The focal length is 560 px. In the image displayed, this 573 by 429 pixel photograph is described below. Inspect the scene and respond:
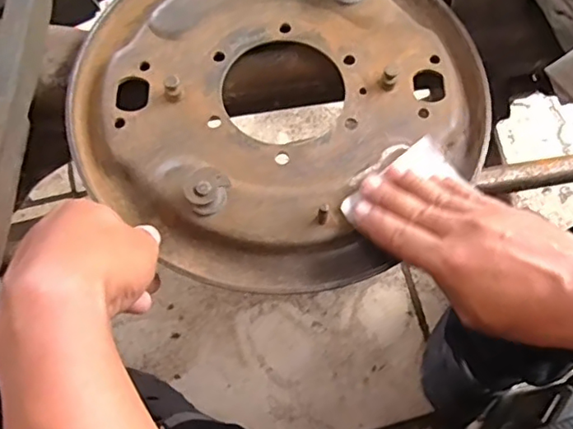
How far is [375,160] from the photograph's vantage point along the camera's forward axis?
40.0cm

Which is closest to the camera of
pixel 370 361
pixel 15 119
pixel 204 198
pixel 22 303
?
pixel 22 303

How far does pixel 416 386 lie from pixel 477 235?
0.432m

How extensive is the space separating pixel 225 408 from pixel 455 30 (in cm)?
50.0

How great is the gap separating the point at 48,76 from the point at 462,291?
34.8cm

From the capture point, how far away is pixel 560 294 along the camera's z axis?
0.287m

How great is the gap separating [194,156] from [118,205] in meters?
0.063

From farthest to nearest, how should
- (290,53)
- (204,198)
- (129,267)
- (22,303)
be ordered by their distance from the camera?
(290,53) > (204,198) > (129,267) > (22,303)

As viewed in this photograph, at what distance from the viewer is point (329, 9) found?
453 mm

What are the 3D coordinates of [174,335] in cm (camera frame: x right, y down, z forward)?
(-14.0, 15.3, 72.0)

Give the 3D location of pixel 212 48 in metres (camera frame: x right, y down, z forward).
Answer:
(-0.055, -0.126, 0.440)

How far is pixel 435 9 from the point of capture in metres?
0.464

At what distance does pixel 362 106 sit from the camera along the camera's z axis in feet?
1.378

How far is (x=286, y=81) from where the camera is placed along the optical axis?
47.9cm

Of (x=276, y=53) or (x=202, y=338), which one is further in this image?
(x=202, y=338)

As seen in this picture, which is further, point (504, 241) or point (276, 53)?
point (276, 53)

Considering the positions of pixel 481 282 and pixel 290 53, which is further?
pixel 290 53

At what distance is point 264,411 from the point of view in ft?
2.234

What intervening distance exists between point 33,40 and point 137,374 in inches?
16.42

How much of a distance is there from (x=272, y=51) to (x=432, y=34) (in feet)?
0.427

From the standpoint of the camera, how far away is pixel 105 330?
0.251 meters

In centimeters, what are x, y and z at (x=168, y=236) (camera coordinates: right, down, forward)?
(-8.0, 1.6, 39.2)

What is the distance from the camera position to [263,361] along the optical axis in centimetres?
70.6
